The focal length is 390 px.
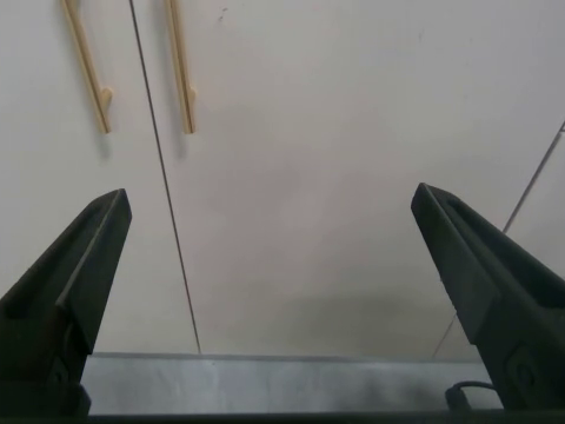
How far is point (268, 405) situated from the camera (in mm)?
738

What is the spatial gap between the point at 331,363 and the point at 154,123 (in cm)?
64.0

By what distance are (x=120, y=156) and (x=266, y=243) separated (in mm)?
205

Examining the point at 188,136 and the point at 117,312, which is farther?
the point at 117,312

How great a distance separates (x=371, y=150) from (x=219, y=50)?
7.10 inches

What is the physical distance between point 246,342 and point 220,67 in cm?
47.6

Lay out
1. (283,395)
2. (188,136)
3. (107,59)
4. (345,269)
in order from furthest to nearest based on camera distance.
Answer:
(283,395) → (345,269) → (188,136) → (107,59)

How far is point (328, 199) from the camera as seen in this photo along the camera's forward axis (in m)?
0.446

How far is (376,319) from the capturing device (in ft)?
2.016

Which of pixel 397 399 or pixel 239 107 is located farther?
pixel 397 399

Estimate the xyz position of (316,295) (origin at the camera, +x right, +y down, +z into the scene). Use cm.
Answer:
(4.8, 12.2, 56.9)

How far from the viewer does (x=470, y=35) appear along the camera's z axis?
1.094 ft

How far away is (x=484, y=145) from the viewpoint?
1.336 feet

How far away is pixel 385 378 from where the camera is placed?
2.592 feet

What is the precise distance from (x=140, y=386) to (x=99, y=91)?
0.642m

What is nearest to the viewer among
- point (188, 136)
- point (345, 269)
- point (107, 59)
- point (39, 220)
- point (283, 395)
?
point (107, 59)

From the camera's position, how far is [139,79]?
341 mm

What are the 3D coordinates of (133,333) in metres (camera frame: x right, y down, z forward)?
(-0.254, 0.208, 0.630)

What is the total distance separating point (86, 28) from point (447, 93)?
32.4cm

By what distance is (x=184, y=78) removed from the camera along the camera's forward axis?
318 millimetres

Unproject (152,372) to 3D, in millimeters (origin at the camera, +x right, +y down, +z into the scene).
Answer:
(-272, 337, 774)

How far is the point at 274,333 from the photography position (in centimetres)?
64.1
